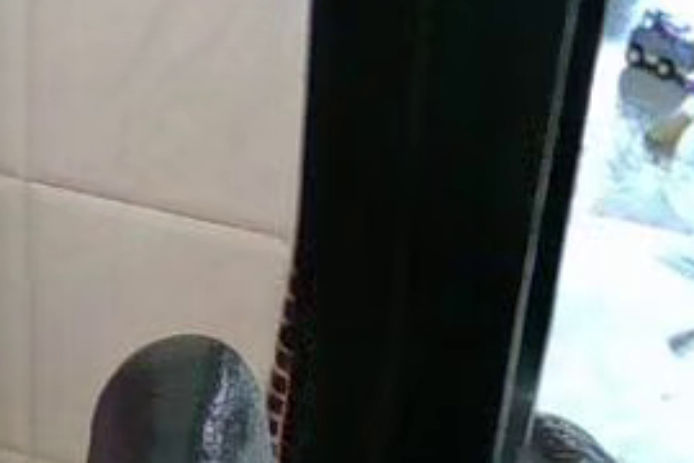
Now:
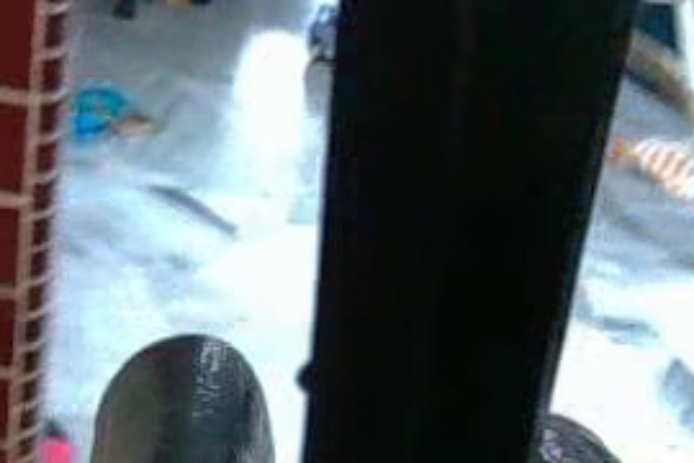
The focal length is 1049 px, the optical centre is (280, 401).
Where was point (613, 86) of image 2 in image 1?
on the gripper
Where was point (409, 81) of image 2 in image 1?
on the gripper
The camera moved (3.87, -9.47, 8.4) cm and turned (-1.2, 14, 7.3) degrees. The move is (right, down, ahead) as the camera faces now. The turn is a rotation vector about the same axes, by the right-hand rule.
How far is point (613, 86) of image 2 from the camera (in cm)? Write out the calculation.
Match in image 1: it moves with the camera, so can't triangulate
Depth: about 5.5 cm
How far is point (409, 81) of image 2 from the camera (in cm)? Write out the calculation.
Match in image 1: it moves with the camera, so can't triangulate
Depth: about 5.5 cm
